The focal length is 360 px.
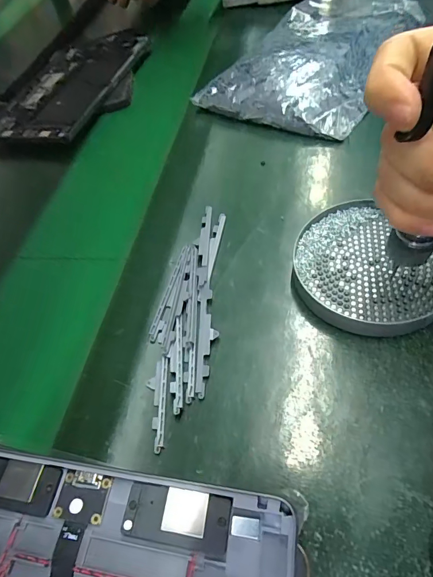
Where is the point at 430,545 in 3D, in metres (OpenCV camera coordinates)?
(0.110, 0.132, 0.180)

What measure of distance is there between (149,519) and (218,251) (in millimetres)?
218

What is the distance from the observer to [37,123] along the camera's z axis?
0.490 m

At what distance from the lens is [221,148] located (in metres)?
0.397

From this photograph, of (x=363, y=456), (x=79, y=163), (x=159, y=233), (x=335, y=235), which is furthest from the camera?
(x=79, y=163)

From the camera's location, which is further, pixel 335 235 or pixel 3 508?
pixel 335 235

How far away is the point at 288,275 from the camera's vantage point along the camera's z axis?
28.8cm

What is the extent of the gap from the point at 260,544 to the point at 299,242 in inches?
8.44

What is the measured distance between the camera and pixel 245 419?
0.757ft

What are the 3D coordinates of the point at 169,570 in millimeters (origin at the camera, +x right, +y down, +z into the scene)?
(-17, 101, 124)

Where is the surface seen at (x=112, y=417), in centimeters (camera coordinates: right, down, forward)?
(-7.0, 8.8, 24.1)

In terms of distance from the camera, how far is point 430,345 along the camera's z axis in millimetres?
238

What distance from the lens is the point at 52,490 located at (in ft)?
0.473

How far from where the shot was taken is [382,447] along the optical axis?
20.9cm

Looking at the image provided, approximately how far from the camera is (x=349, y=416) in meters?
0.221

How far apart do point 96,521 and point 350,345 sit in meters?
0.185

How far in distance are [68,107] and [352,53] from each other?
0.364 m

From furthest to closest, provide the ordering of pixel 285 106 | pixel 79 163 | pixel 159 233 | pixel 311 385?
1. pixel 79 163
2. pixel 285 106
3. pixel 159 233
4. pixel 311 385

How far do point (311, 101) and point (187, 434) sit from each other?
345 millimetres

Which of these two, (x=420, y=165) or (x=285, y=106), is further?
(x=285, y=106)

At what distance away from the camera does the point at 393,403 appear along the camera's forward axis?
0.222m

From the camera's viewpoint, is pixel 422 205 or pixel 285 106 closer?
pixel 422 205

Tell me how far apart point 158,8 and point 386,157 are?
62.0 centimetres
